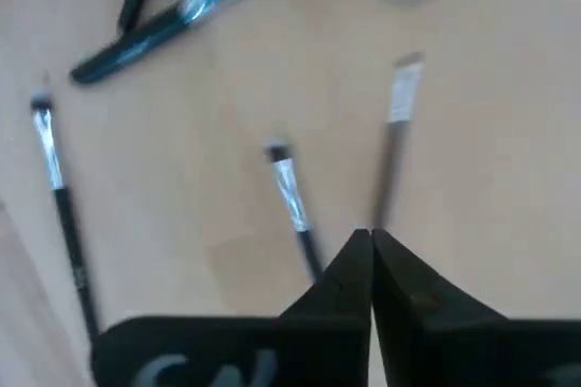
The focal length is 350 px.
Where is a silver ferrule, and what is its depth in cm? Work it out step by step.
Position in the image: (283, 166)
Edge pixels: (282, 161), (301, 231)
Apparent span = √((301 - 282)² + (231 - 161)²) = 73 px
True span ≈ 4.2 cm
Distance = focal length × true span / apparent span = 350 × 4.2 / 73 = 20.1 cm
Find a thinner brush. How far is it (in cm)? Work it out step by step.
Position in the image: (42, 105)
Edge pixels: (39, 95), (90, 339)
Apparent span = √((90 - 39)² + (339 - 95)²) = 249 px
True span ≈ 14.1 cm
Distance = focal length × true span / apparent span = 350 × 14.1 / 249 = 19.8 cm
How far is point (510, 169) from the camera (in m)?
0.208
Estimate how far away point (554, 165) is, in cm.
20.9
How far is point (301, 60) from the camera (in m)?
0.191
